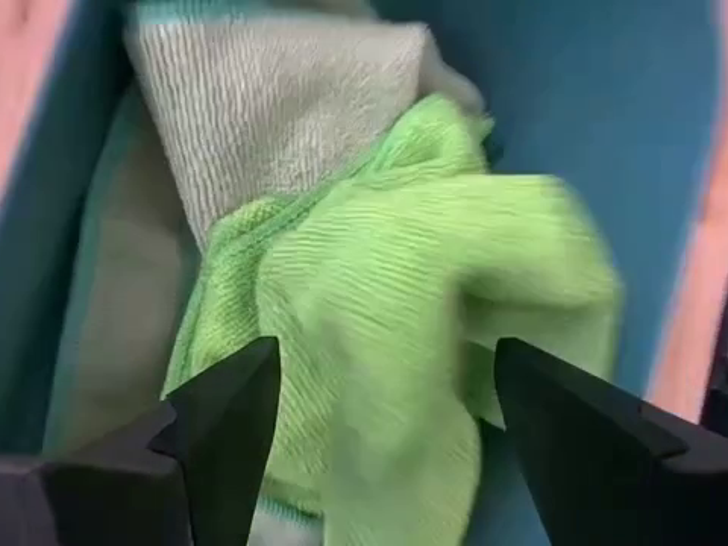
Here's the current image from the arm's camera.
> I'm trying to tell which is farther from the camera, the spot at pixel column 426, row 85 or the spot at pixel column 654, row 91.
the spot at pixel column 426, row 85
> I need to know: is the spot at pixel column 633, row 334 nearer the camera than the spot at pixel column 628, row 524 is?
no
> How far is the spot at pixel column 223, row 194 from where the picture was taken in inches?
6.8 inches
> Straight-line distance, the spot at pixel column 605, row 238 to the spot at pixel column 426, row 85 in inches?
3.5 inches
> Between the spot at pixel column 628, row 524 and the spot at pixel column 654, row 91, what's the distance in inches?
5.9 inches
